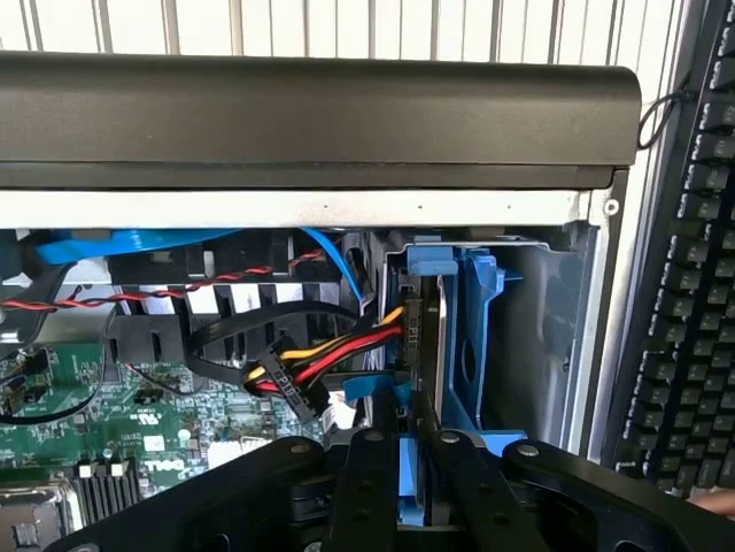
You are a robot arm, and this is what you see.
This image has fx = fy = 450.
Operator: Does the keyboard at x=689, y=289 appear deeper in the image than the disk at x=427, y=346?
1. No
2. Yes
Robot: 2
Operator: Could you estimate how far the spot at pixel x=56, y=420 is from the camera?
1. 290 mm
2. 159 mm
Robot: 1
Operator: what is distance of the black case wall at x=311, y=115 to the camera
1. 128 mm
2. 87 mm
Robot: 1
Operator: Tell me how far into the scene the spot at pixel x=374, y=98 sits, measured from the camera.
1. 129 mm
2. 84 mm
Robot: 1
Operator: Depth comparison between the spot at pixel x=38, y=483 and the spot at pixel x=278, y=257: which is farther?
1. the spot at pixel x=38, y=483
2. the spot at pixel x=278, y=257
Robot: 1
